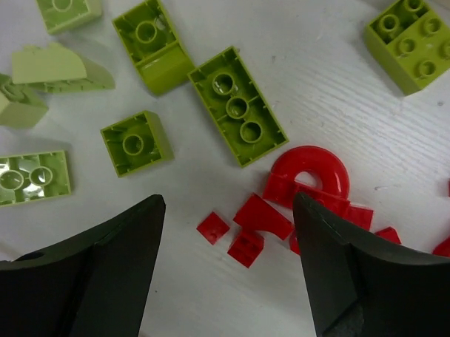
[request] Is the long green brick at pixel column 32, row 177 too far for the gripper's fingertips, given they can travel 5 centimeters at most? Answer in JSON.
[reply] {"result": true}
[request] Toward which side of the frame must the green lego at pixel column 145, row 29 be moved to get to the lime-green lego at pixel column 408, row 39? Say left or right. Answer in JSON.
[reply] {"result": "right"}
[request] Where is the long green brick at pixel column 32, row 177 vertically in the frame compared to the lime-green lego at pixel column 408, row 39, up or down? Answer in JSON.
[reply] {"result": "down"}
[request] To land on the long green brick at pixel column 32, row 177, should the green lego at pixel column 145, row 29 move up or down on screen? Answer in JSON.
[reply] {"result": "down"}
